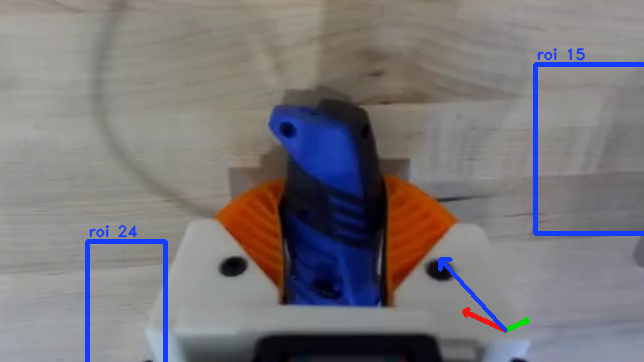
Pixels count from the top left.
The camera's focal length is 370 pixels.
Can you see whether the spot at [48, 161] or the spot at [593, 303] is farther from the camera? The spot at [593, 303]
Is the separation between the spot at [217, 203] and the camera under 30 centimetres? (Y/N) Y
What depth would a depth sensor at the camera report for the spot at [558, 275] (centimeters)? Approximately 24.6 centimetres
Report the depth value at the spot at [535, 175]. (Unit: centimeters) Approximately 21.0 centimetres
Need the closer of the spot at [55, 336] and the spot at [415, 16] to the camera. The spot at [415, 16]
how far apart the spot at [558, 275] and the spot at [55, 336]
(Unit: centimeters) Approximately 33.1 centimetres
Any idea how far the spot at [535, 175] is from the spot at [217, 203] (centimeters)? Approximately 18.0 centimetres
